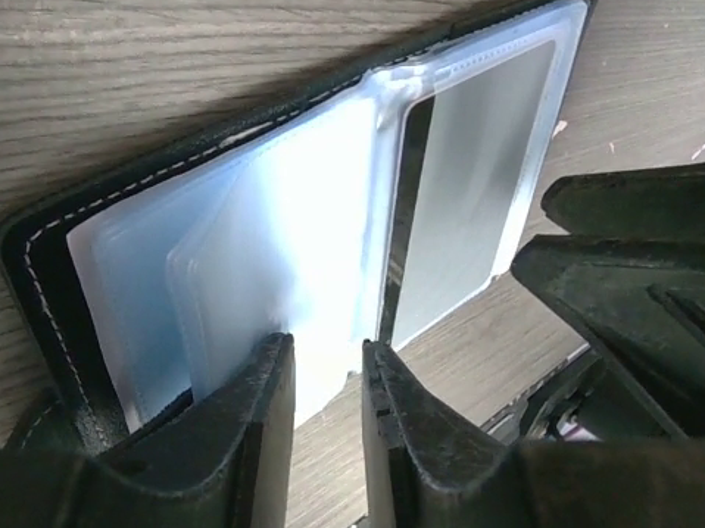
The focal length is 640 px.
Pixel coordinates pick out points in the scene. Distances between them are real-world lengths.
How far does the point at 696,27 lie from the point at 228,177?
0.795ft

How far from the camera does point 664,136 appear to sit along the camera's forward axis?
32.2 centimetres

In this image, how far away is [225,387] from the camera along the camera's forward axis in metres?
0.109

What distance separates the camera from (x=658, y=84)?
271 mm

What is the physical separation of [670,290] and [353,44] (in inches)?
3.88

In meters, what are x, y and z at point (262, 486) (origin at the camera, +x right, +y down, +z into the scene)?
(-0.012, 0.030, 0.084)

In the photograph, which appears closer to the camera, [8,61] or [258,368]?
[8,61]

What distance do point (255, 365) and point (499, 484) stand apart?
90mm

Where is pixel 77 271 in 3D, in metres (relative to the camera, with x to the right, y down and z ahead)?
(-0.042, 0.001, 0.096)

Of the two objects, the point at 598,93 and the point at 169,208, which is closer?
the point at 169,208

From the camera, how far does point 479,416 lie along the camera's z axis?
35.2cm

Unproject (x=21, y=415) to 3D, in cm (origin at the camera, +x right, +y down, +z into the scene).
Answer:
(-5.9, 2.7, 11.2)

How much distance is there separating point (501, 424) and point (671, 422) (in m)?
0.241

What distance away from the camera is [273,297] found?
13.7 centimetres

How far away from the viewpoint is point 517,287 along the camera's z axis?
0.279 meters

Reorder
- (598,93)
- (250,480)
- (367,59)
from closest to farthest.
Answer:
(250,480), (367,59), (598,93)

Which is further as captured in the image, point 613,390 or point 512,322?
point 613,390

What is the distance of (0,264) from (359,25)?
7.6 cm

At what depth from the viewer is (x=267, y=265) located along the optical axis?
0.426 feet

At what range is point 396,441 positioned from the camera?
8.4 centimetres

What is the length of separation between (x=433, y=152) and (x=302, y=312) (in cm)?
4.8

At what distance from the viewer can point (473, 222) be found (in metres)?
0.185

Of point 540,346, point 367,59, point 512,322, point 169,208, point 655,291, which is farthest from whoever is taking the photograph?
point 540,346
